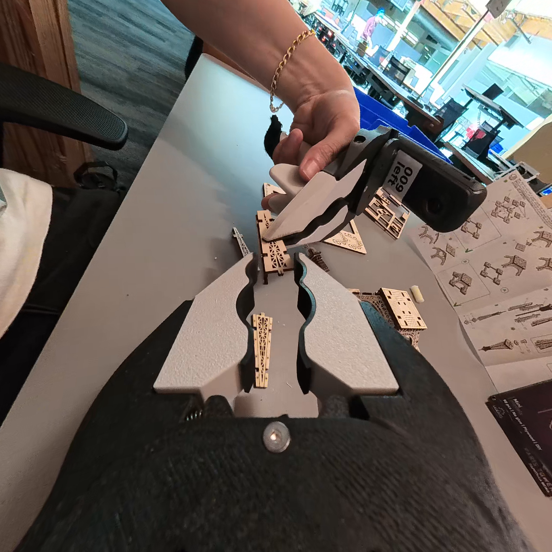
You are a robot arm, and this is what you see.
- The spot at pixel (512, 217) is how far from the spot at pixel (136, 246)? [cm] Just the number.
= 50.9
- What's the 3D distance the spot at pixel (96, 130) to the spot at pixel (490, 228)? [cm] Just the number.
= 59.4
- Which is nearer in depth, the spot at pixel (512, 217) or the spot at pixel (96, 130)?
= spot at pixel (96, 130)
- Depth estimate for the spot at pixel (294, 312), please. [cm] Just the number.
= 23.1
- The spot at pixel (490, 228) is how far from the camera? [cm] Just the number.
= 36.9
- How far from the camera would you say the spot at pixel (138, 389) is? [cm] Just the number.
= 6.2
